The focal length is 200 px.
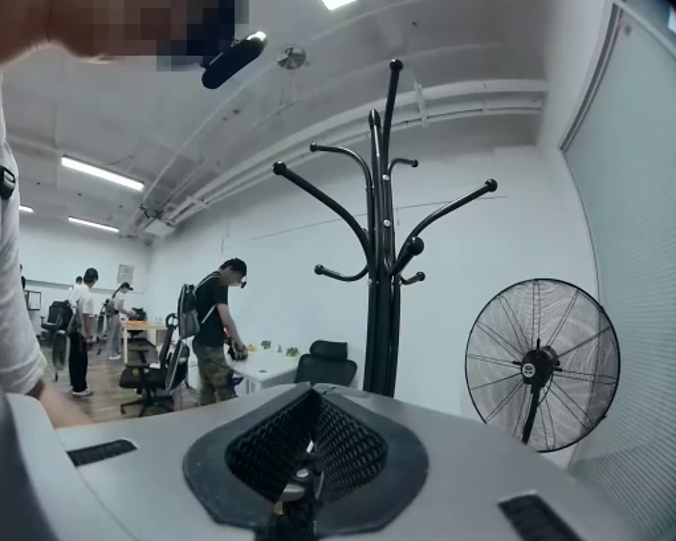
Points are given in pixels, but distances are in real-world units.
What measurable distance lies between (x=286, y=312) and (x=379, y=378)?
1.772 meters

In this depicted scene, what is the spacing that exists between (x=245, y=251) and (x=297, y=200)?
3.077 feet

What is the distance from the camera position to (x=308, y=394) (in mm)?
92

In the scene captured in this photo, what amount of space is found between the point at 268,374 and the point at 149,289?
17.381 feet

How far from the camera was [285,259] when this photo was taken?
82.57 inches

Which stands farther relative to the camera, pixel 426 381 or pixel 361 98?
pixel 361 98

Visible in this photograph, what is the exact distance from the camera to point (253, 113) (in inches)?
82.44

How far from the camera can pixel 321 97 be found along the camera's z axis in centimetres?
181.4

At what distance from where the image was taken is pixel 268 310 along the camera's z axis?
6.775 feet

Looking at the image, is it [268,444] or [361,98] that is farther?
[361,98]

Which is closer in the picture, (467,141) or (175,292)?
(467,141)

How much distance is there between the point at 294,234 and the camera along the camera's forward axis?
210.8 cm

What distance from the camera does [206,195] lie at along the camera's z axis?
91.56 inches

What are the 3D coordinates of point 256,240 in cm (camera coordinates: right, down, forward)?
(-101.1, -38.4, 236.3)

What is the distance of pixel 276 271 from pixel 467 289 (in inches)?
70.71

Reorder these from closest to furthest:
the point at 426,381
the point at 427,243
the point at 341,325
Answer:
1. the point at 426,381
2. the point at 427,243
3. the point at 341,325

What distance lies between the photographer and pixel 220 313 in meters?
1.453

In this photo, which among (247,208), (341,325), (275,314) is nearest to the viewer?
(341,325)

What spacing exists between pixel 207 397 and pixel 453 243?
7.961ft

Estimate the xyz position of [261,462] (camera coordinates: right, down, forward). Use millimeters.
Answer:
(-27, 73, 54)

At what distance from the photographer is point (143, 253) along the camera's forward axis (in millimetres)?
4127

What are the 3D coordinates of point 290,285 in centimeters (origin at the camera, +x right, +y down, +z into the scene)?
(-47.8, 15.5, 199.7)

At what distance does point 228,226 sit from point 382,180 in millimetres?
2958
